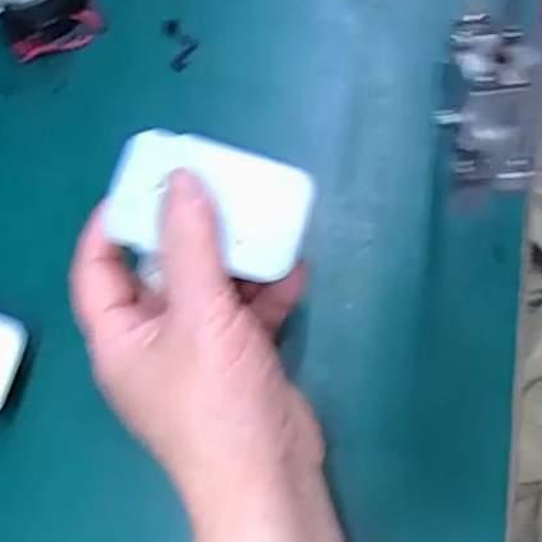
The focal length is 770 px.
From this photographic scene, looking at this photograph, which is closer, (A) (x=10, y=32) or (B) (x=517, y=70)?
(B) (x=517, y=70)

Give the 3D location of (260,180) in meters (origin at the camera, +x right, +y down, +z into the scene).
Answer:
(-0.004, -0.032, 0.271)

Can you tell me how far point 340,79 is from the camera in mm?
369

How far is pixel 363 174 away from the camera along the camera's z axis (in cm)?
34.9

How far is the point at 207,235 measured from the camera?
0.818 feet

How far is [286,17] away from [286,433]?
22.6cm

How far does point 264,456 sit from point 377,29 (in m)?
0.231

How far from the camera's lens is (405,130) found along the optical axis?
0.355m

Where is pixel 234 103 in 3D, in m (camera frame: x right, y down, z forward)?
(-0.018, -0.081, 0.368)

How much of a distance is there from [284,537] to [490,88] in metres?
0.147

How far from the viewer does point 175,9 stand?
1.266 feet

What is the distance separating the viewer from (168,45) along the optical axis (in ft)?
1.241

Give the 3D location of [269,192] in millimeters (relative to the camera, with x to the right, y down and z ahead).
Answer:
(-1, -28, 271)

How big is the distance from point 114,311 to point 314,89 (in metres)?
0.160

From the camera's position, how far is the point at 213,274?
24.6 centimetres

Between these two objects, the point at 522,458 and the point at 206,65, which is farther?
the point at 206,65

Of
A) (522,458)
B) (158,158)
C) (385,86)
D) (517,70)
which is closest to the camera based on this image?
(517,70)

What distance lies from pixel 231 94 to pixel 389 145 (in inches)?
3.14

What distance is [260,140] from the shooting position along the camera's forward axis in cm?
36.1

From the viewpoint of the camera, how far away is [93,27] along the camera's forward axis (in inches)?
15.03

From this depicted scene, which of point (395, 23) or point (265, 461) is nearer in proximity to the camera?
point (265, 461)

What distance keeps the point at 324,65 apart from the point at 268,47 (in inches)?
1.17

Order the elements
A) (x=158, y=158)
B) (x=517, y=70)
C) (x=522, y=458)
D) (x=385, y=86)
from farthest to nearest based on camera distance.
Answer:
(x=385, y=86)
(x=522, y=458)
(x=158, y=158)
(x=517, y=70)
